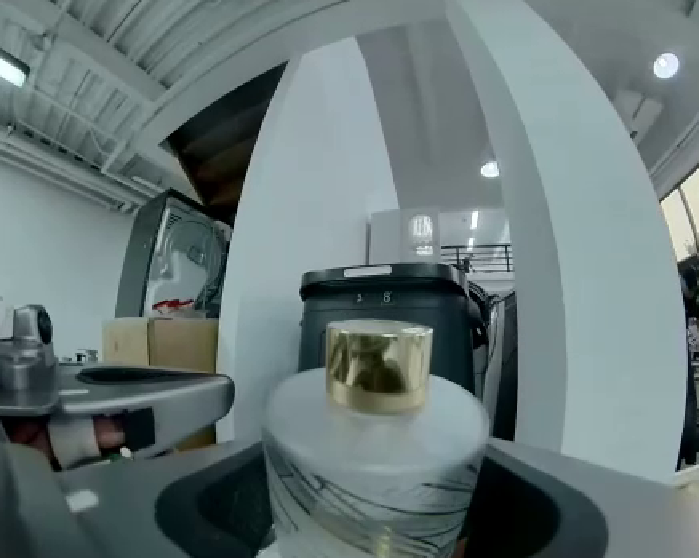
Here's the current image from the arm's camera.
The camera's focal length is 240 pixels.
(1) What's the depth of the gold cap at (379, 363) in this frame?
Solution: 56 millimetres
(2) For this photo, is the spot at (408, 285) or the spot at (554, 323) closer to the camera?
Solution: The spot at (554, 323)
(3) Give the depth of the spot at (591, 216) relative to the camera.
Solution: 245 millimetres
